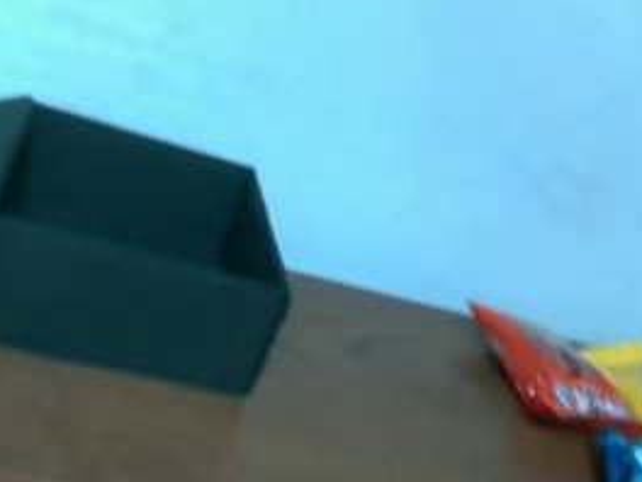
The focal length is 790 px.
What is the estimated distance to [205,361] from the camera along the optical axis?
0.49 meters

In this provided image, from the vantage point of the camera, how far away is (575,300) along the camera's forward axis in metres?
0.81

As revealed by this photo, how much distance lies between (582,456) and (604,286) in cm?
24.3

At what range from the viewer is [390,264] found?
74.7 centimetres

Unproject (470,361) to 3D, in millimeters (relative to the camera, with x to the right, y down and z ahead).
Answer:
(127, 101, 684)

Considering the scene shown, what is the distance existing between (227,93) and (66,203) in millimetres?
154

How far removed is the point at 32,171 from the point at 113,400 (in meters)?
0.22

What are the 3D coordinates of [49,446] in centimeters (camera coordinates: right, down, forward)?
(-13.8, 10.4, 40.8)

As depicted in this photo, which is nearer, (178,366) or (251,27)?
(178,366)

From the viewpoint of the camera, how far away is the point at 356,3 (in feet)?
2.06

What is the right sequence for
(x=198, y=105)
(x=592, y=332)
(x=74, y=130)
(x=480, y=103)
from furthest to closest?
(x=592, y=332), (x=480, y=103), (x=198, y=105), (x=74, y=130)

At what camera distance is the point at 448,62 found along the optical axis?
0.67 m

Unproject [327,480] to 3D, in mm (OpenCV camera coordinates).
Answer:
(3, 139, 472)

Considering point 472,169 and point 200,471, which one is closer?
point 200,471

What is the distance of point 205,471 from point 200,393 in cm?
6.5

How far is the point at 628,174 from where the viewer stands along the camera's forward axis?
75.6cm

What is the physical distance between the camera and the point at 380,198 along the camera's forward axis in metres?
0.71

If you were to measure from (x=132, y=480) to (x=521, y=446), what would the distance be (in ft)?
1.00

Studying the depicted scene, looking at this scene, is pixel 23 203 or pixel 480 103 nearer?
pixel 23 203

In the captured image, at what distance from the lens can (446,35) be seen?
0.66 metres

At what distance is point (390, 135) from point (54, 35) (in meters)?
0.29

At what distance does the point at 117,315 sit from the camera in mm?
462

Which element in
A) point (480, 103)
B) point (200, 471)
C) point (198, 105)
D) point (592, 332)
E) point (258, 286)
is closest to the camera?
point (200, 471)
